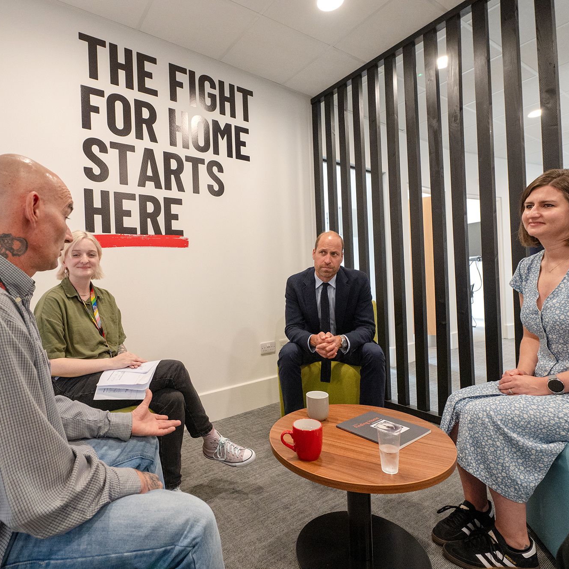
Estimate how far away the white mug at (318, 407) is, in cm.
156.7
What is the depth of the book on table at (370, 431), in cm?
147.6
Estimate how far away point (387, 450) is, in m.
1.166
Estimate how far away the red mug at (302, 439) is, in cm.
125.8
